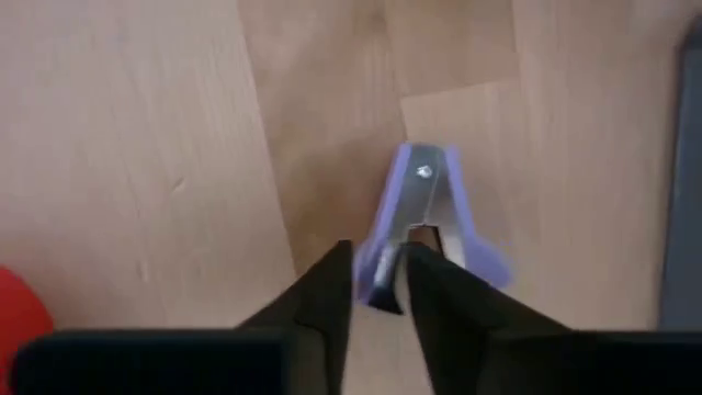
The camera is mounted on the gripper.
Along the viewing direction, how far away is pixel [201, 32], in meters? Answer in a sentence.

In this image, the depth of pixel [201, 32] is roughly 0.117 meters.

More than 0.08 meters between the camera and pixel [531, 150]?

Yep.

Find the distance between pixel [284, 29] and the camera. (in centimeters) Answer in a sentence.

Pixel [284, 29] has a depth from the camera of 12.0 centimeters.

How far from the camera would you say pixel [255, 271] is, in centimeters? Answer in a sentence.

The estimated depth of pixel [255, 271] from the camera is 12.5 centimeters.

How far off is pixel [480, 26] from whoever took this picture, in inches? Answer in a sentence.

Pixel [480, 26] sits 5.1 inches from the camera.

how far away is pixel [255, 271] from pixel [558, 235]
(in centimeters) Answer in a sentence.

The real-world distance between pixel [558, 235] and pixel [255, 271] is approximately 11.7 centimeters.

